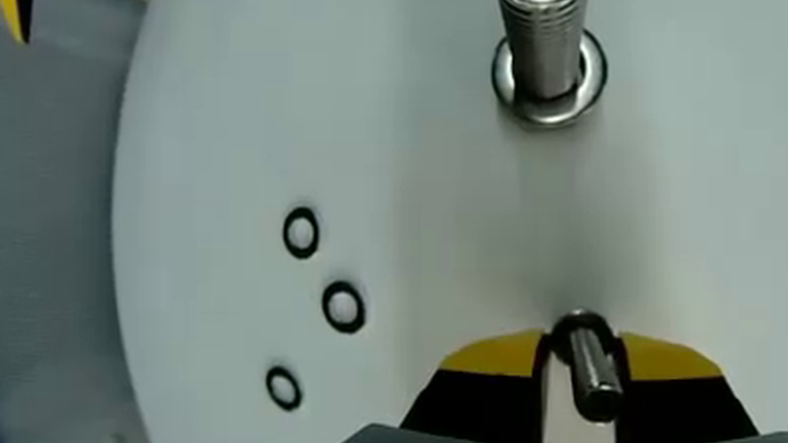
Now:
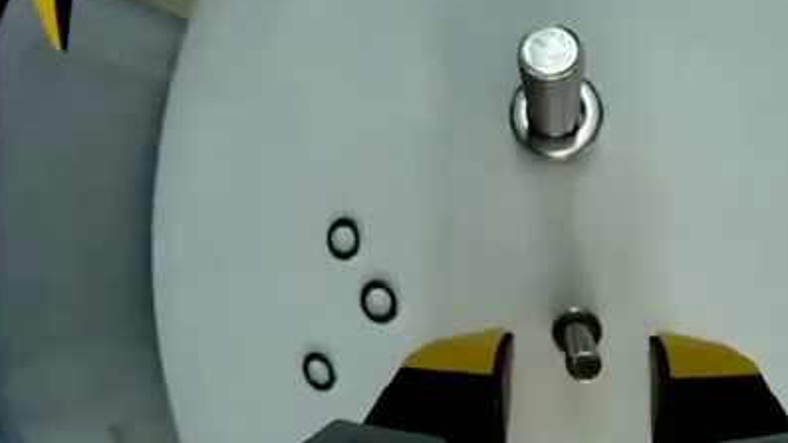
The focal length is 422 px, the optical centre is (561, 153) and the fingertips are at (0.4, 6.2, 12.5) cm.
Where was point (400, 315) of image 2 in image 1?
[368, 322]
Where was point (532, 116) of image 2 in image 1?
[520, 73]
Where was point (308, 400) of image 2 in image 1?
[276, 420]
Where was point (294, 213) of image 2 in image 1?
[249, 205]
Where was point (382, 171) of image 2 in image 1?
[343, 151]
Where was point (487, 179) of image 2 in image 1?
[465, 155]
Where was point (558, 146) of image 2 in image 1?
[553, 109]
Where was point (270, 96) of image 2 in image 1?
[227, 74]
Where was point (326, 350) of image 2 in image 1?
[290, 365]
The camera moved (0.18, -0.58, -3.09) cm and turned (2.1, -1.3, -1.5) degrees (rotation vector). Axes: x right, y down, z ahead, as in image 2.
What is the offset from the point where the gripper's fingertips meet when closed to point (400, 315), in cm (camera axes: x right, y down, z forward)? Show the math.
Same point in image 1: (368, 322)
Lens distortion: too large to triangulate
Depth by eye ≈ 15.8 cm
Right of the camera ≈ -6.7 cm
Down from the camera ≈ 6.7 cm
Offset = (right, down, depth) - fingertips = (-6.7, 6.7, 15.8) - (0.4, 6.2, 12.5) = (-7.1, 0.5, 3.3) cm
Would closing now pinch that exact spot? no
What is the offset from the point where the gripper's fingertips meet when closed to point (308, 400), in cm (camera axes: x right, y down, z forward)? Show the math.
Same point in image 1: (276, 420)
Lens distortion: too large to triangulate
Depth by eye ≈ 14.5 cm
Right of the camera ≈ -11.8 cm
Down from the camera ≈ 11.4 cm
Offset = (right, down, depth) - fingertips = (-11.8, 11.4, 14.5) - (0.4, 6.2, 12.5) = (-12.2, 5.2, 2.0) cm
Would closing now pinch that exact spot? no
